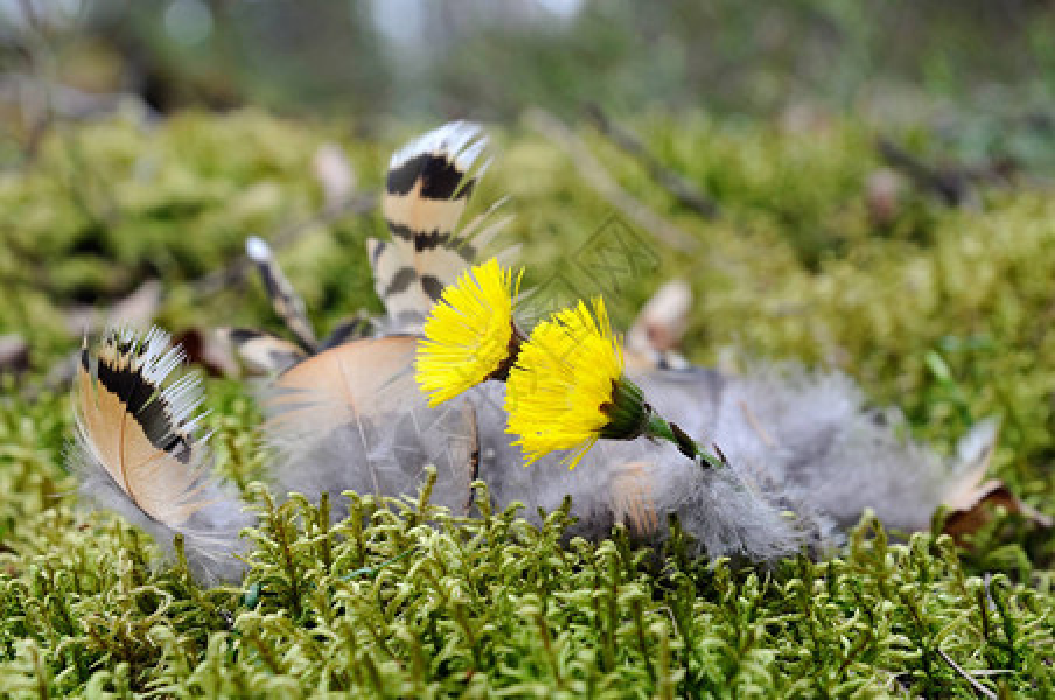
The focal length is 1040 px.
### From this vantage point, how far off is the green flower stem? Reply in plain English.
The green flower stem has a depth from the camera of 6.0 inches.

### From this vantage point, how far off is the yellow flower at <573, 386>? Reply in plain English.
The yellow flower at <573, 386> has a depth from the camera of 5.7 inches.

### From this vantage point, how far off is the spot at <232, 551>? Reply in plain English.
The spot at <232, 551> has a depth from the camera of 6.4 inches.

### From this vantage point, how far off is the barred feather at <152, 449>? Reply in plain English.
The barred feather at <152, 449> has a depth from the camera of 6.1 inches.

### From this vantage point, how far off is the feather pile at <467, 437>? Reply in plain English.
The feather pile at <467, 437> has a depth from the camera of 6.7 inches.

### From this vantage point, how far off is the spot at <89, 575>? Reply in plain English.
The spot at <89, 575> has a depth from the camera of 6.7 inches.

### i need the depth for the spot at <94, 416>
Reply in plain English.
The camera sees the spot at <94, 416> at a depth of 6.1 inches.

